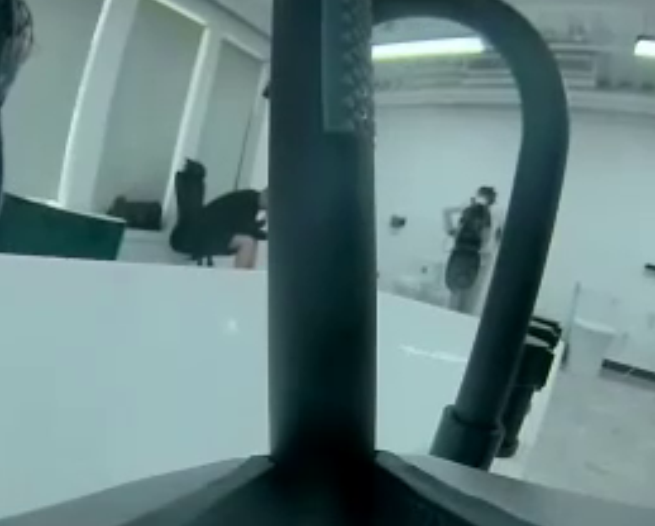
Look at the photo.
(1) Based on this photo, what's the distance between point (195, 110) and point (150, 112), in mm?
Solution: roughly 449 millimetres
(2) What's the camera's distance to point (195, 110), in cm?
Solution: roughly 333.0 centimetres
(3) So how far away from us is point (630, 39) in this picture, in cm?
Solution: roughly 245.7 centimetres
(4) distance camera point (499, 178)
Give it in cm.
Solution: roughly 383.6 centimetres
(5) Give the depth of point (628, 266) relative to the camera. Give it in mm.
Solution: roughly 3159 millimetres
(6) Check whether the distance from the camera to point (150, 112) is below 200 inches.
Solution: yep
